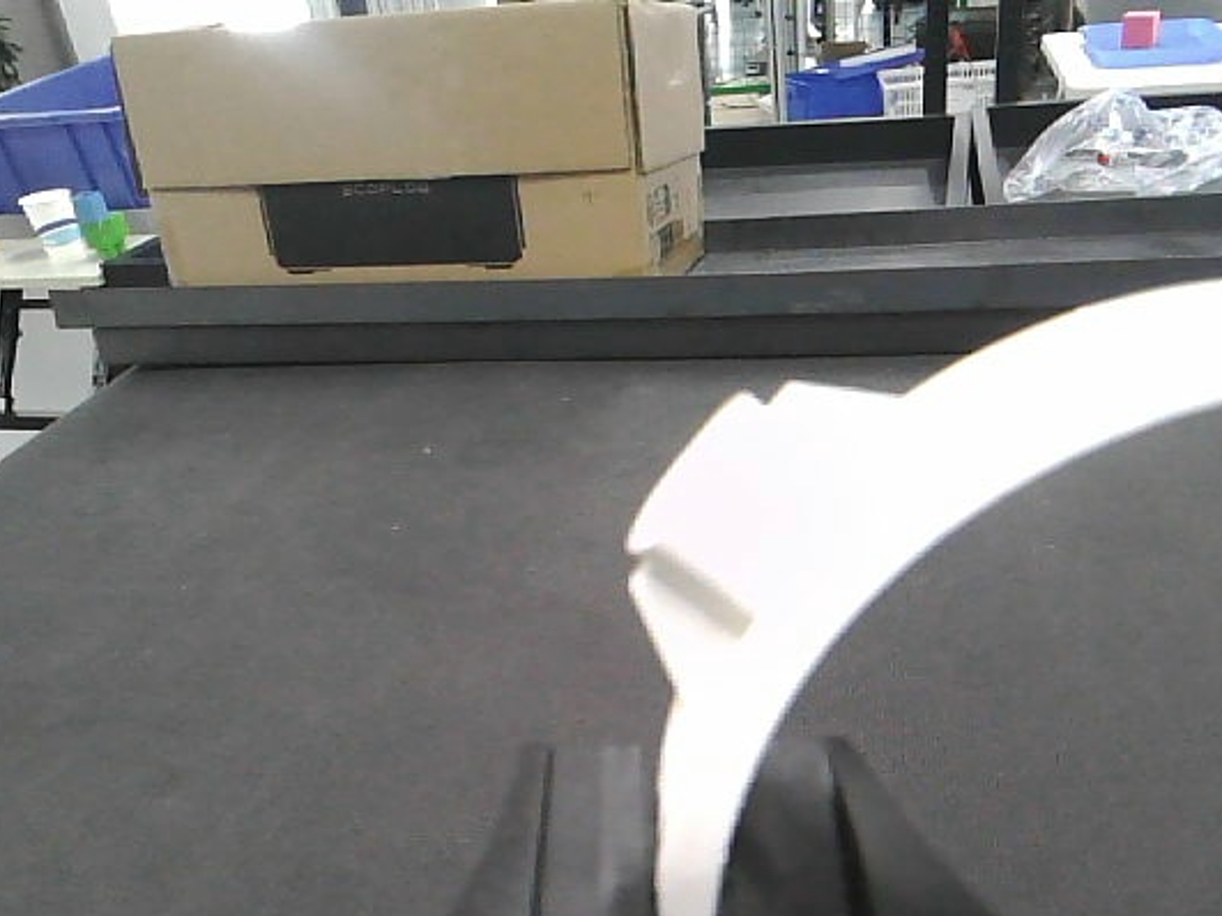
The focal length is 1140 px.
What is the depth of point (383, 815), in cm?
55.8
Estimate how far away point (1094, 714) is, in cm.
57.6
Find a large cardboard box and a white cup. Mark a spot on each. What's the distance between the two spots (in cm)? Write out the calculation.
Large cardboard box: pixel (514, 139), depth: about 97.6 cm
White cup: pixel (49, 208), depth: about 157.5 cm
Gap across the image: about 72.6 cm
Depth gap = 157.5 - 97.6 = 59.9 cm
Distance = sqrt(gap across the image^2 + depth gap^2) = sqrt(72.6^2 + 59.9^2) = 94.1 cm
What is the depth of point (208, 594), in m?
0.755
